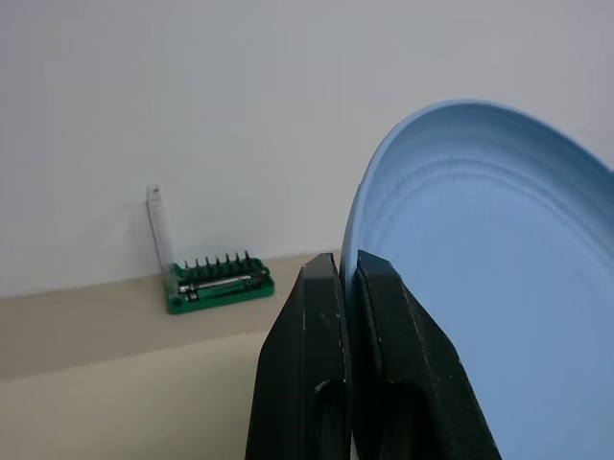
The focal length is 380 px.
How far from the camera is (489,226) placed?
0.162 metres

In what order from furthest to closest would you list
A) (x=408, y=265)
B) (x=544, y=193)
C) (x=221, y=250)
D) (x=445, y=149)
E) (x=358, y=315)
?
1. (x=221, y=250)
2. (x=544, y=193)
3. (x=445, y=149)
4. (x=408, y=265)
5. (x=358, y=315)

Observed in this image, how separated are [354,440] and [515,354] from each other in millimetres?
95

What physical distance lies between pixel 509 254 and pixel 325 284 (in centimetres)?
11.9

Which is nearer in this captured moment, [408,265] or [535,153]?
[408,265]

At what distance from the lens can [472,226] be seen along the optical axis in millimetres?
157

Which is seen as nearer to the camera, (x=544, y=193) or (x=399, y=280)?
(x=399, y=280)

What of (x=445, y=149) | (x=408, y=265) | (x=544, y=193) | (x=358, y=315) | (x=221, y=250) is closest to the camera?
(x=358, y=315)

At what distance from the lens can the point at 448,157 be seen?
15.8 centimetres

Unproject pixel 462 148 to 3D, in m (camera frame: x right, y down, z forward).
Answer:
(0.067, -0.036, 0.163)

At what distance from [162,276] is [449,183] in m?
0.542

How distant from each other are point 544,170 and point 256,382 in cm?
18.0

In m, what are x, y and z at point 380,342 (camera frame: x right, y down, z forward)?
(0.012, 0.019, 0.065)

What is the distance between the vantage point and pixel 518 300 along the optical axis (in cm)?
15.3

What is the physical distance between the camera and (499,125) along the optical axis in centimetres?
16.6

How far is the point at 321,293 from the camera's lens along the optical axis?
0.075 m

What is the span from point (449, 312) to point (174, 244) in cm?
55.8

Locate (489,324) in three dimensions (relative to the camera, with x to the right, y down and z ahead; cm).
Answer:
(6.7, 3.4, 13.9)

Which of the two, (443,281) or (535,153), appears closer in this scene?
(443,281)

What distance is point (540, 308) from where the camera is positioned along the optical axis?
15.8cm

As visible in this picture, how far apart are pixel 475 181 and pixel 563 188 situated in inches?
2.19

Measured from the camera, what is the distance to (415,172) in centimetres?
14.6

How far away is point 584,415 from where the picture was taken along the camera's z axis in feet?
0.455
